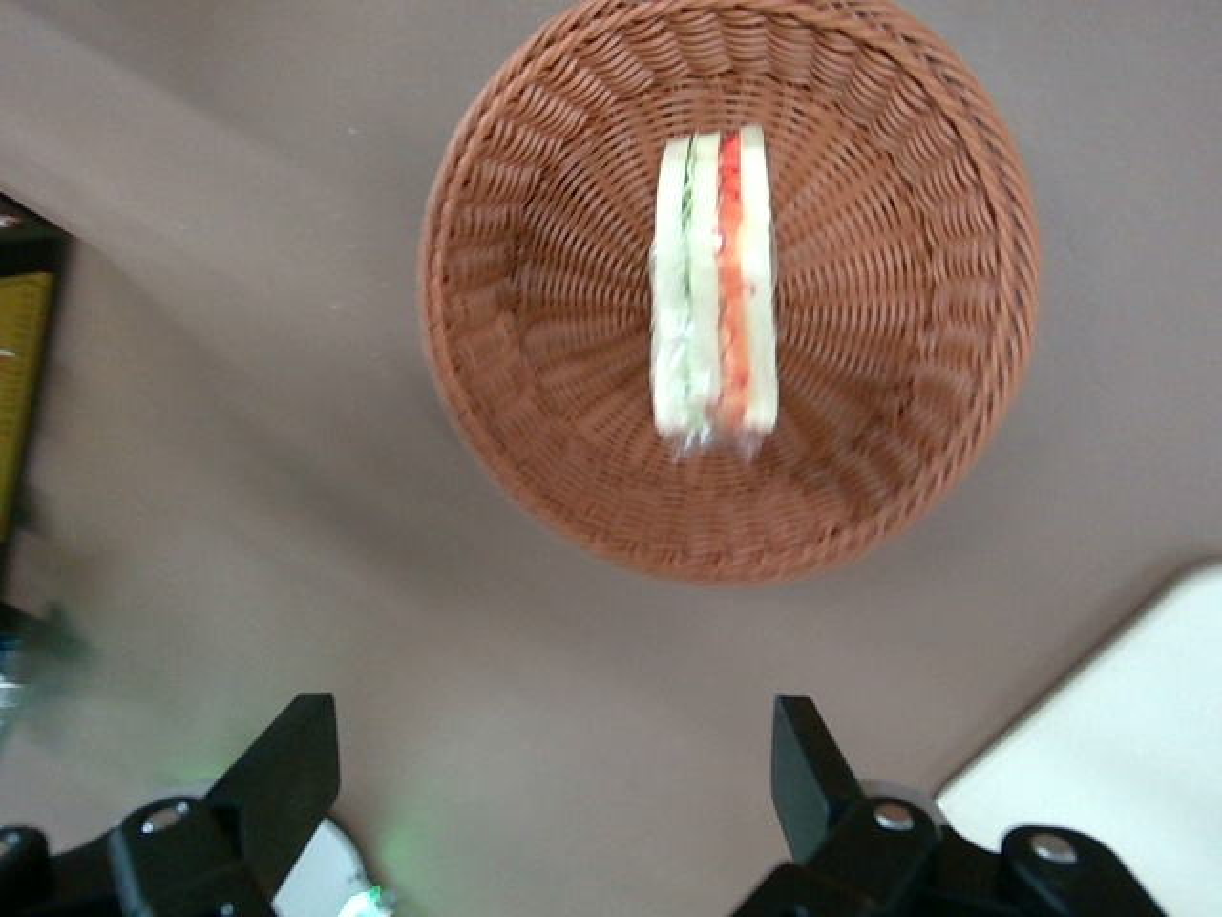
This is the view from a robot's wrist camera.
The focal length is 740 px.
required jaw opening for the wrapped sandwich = 5.0 cm
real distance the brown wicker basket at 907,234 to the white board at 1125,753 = 35.9 cm
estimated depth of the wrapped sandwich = 29.9 cm
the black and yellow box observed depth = 44.2 cm
